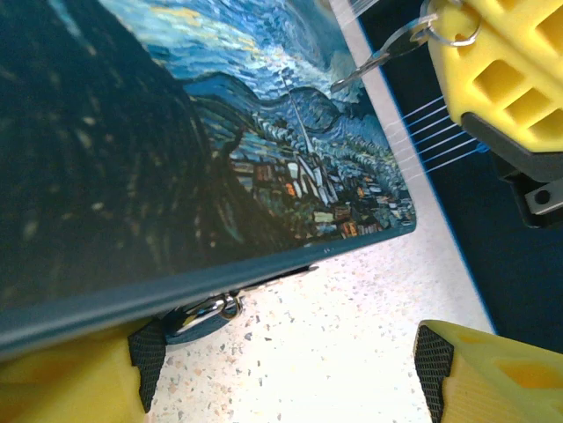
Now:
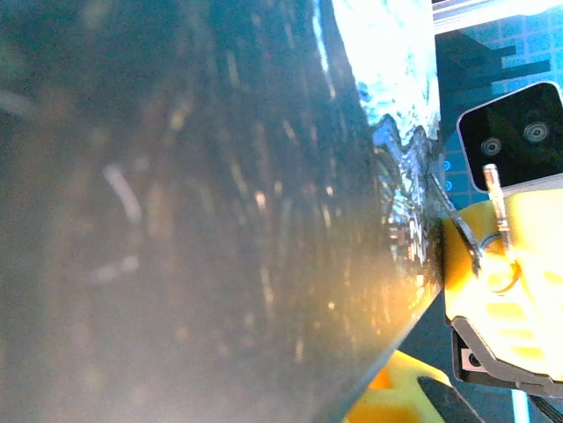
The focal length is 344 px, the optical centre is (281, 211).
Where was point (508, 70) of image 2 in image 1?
out of view
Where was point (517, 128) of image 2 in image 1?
out of view
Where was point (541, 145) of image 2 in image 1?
out of view
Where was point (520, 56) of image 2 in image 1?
out of view
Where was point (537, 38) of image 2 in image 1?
out of view
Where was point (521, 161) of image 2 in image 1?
out of view
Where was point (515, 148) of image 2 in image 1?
out of view
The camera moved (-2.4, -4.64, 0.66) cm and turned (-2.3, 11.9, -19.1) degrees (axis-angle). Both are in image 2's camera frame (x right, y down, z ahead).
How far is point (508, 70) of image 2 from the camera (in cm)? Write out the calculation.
Match in image 1: out of view, so can't triangulate
Depth: about 58.5 cm
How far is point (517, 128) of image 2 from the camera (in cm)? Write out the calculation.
Match in image 1: out of view, so can't triangulate
Depth: about 15.6 cm
